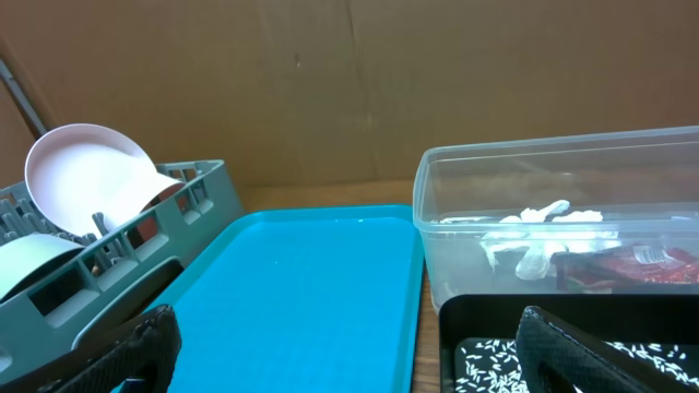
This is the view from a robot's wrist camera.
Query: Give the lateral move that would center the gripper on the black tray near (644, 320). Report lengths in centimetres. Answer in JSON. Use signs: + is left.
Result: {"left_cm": -22.6}
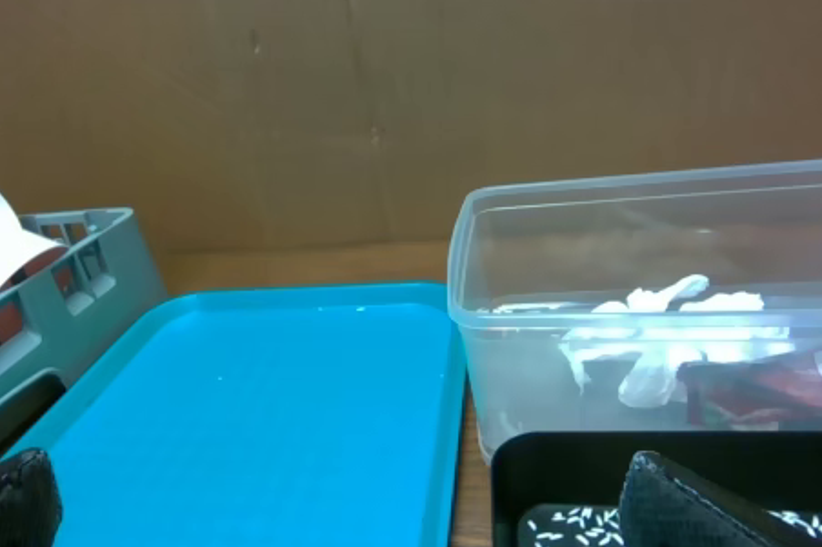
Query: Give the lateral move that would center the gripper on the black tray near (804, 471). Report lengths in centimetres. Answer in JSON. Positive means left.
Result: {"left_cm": -21.5}
